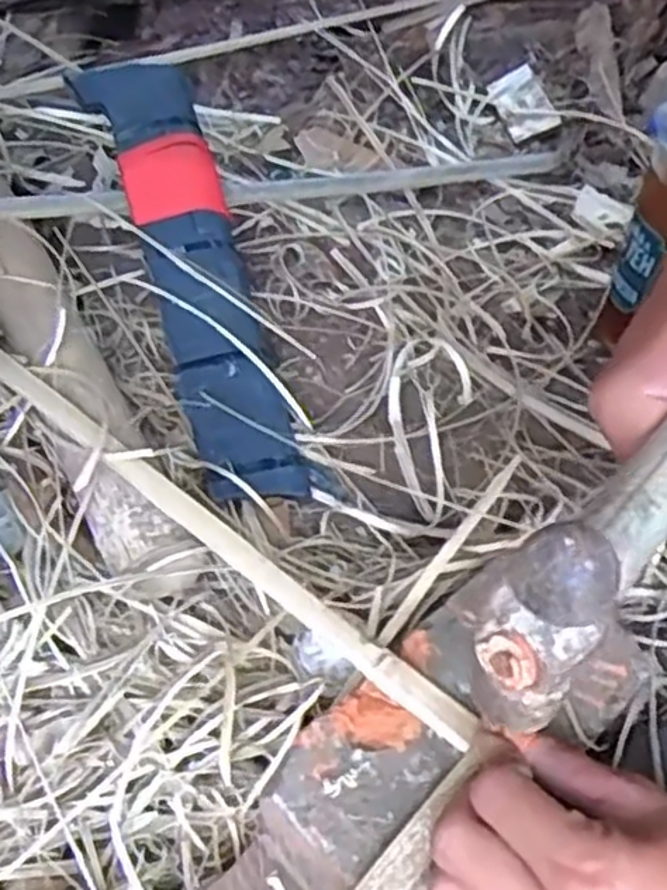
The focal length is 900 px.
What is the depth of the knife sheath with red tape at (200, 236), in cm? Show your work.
Edge pixels: (122, 65), (273, 499)
Actual span ≈ 27.6 cm
Span in the image = √((273 − 122)² + (499 − 65)²) = 460 px
Depth = focal length × actual span ÷ span in the image = 900 × 27.6 ÷ 460 = 54.0 cm
